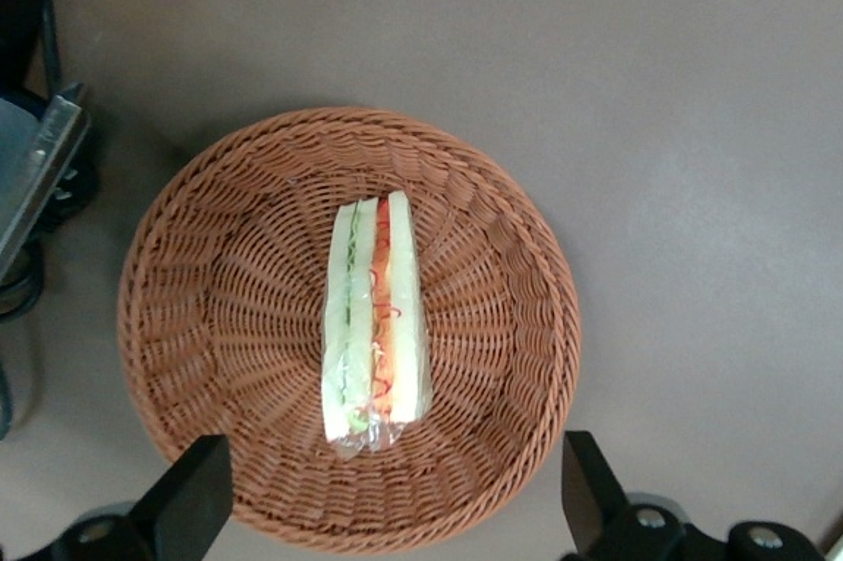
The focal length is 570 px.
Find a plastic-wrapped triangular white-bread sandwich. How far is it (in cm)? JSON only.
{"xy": [376, 368], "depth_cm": 29.3}
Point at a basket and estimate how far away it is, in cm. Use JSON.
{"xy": [223, 280], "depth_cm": 39.5}
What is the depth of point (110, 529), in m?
0.10
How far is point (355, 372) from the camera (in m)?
0.29
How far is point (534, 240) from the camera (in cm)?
33.8
